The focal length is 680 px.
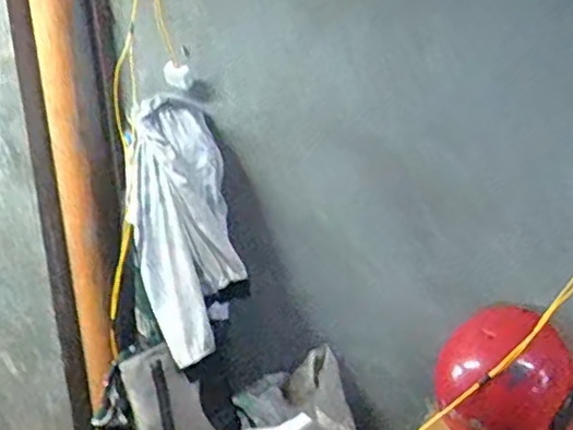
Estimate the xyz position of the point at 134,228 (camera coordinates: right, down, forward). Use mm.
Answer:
(-323, 29, 1436)

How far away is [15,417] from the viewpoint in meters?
1.882

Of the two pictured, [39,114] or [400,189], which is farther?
[39,114]

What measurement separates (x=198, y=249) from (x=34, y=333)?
2.178 ft

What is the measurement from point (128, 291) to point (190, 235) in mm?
214

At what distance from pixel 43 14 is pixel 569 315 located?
1295 millimetres

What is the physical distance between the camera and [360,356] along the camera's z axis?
1551 millimetres

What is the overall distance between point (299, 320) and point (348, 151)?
0.407 meters

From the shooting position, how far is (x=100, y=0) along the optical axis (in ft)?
5.157

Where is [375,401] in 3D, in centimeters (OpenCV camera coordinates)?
(20.9, 43.5, 158.5)

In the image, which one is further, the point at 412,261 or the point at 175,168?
the point at 412,261

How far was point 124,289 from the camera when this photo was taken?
1493 millimetres

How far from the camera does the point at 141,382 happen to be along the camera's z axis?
55.56 inches

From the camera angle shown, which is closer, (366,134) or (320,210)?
(366,134)

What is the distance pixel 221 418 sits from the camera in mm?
1417

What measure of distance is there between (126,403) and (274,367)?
0.345 meters

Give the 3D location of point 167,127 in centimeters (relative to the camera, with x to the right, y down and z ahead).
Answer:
(-25.2, -18.6, 143.0)

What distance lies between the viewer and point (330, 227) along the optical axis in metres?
1.561

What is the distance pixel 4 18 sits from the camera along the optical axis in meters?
1.540

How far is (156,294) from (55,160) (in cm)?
46.9

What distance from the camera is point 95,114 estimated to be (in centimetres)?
164.7
